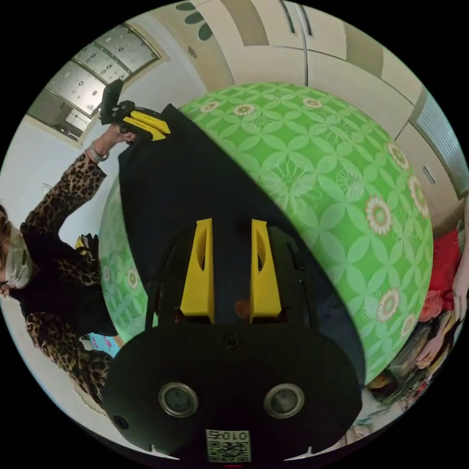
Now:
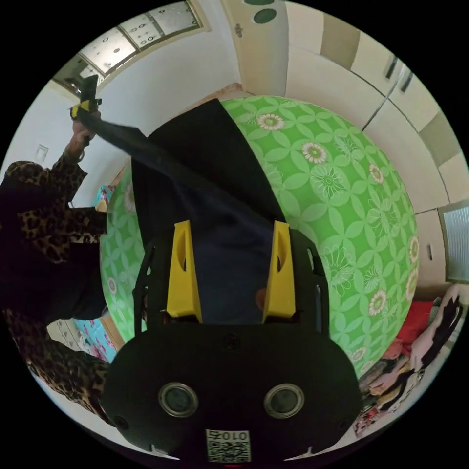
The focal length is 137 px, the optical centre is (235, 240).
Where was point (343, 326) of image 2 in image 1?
[341, 253]
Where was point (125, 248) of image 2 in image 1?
[114, 233]
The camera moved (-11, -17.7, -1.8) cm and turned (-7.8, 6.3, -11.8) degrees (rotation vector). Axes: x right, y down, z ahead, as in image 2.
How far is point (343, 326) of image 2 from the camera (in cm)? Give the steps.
Match in image 1: (341, 253)
Lens distortion: too large to triangulate
Estimated depth ≈ 22.5 cm
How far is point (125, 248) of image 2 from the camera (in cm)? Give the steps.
Match in image 1: (114, 233)
Lens distortion: too large to triangulate
Estimated depth ≈ 31.5 cm
